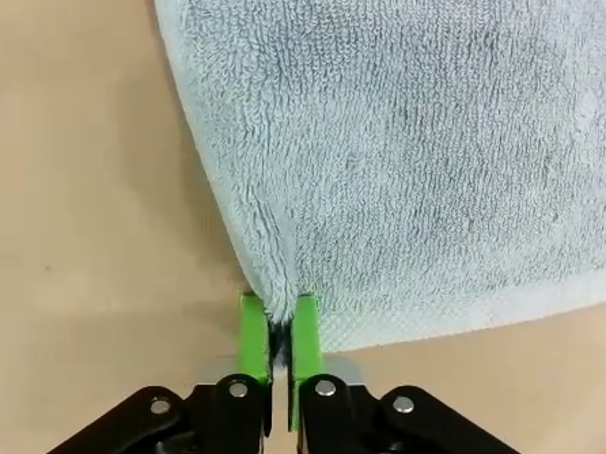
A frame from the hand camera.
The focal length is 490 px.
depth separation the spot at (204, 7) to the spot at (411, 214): 0.03 meters
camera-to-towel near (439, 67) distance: 0.13 meters
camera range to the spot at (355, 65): 0.12 meters
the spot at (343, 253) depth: 0.14 meters
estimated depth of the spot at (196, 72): 0.12 meters
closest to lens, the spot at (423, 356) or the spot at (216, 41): the spot at (216, 41)
